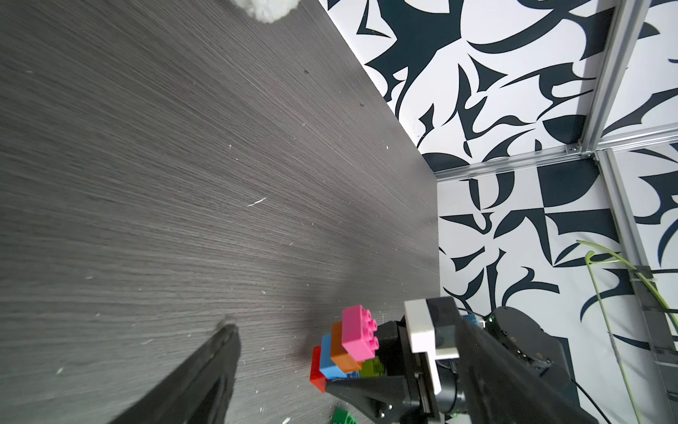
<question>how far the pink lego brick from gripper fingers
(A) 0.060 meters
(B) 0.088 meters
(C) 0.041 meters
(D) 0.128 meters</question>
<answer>(D)</answer>
